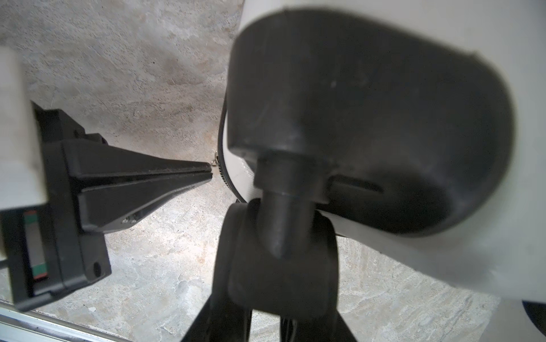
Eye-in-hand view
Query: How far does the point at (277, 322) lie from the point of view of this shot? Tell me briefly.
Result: Somewhere near 7 centimeters.
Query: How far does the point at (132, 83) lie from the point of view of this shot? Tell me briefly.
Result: Somewhere near 23 centimeters.
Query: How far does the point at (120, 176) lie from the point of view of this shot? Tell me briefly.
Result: Somewhere near 12 centimeters.
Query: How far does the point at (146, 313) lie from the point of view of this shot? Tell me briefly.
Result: Somewhere near 27 centimeters.
